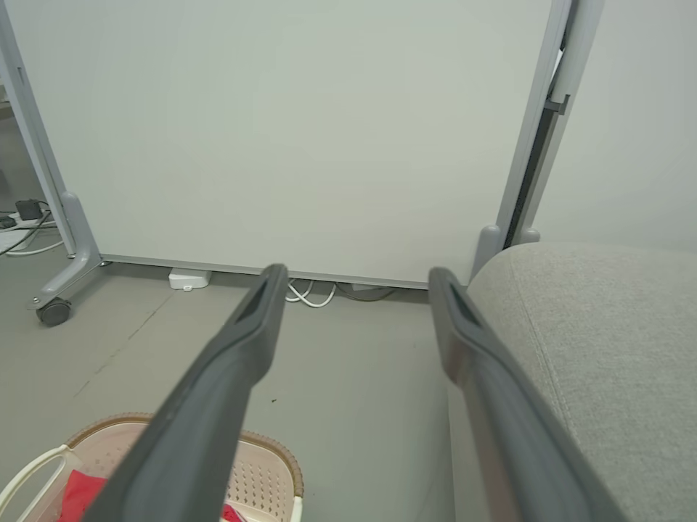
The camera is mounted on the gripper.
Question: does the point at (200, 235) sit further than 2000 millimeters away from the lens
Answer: No

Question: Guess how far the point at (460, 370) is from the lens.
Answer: 77 millimeters

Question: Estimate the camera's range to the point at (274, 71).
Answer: 624 millimeters

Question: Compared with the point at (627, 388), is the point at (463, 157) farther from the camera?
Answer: Yes

